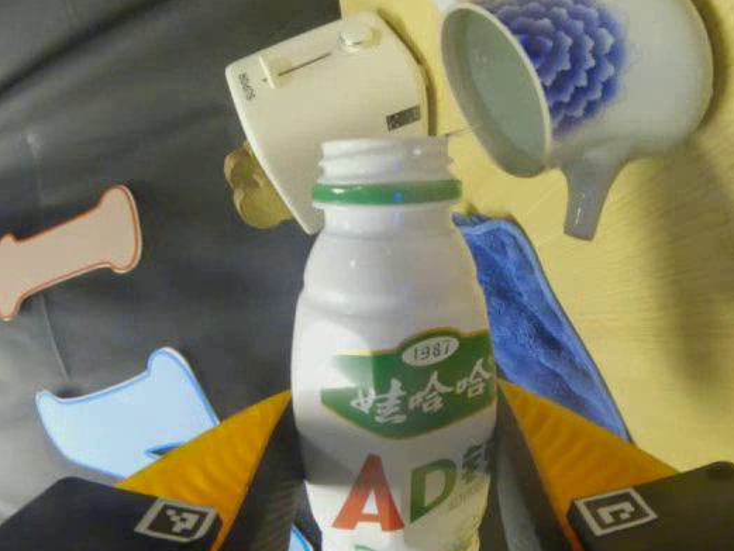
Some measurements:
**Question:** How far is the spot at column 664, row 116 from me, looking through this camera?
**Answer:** 0.106 metres or so.

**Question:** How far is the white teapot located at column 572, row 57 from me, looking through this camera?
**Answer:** 0.094 metres or so.

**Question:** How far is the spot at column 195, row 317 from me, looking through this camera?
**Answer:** 0.534 metres or so.

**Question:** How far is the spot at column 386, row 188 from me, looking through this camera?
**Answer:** 0.102 metres or so.

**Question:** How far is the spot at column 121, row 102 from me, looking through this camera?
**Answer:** 0.592 metres or so.

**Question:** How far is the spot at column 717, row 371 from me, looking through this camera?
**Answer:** 0.190 metres or so.

